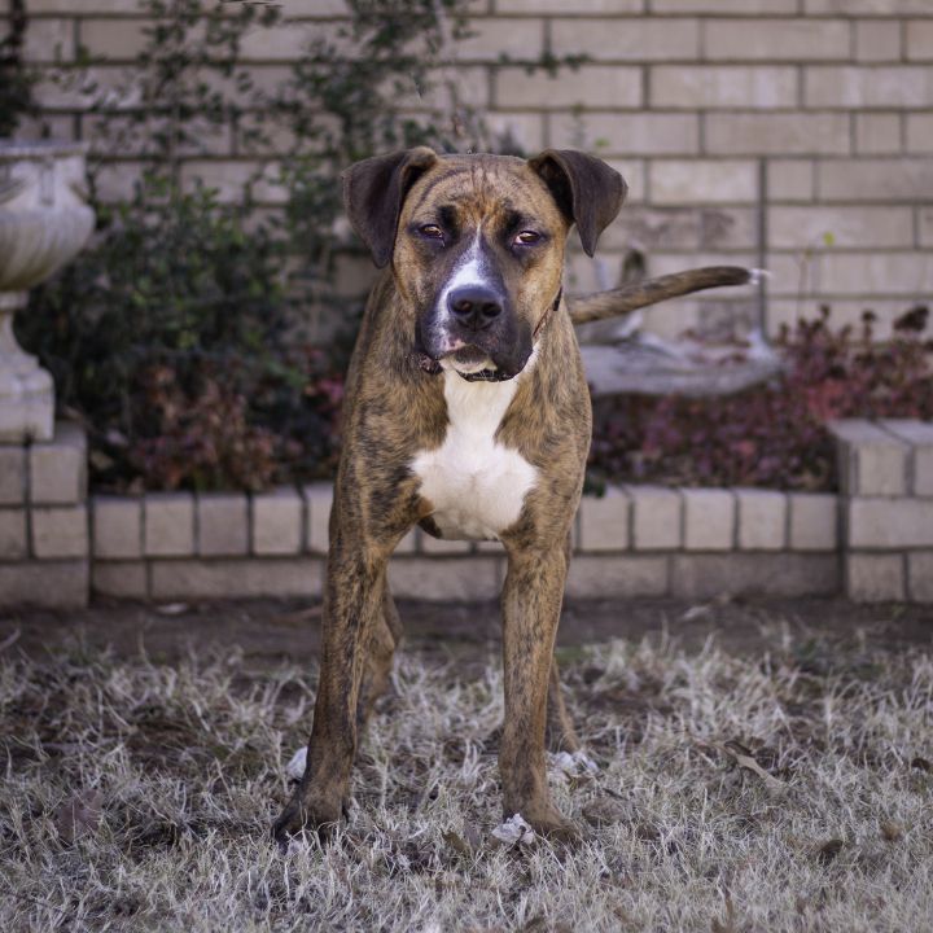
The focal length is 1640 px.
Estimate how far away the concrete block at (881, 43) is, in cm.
717.2
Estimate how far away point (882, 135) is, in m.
7.21
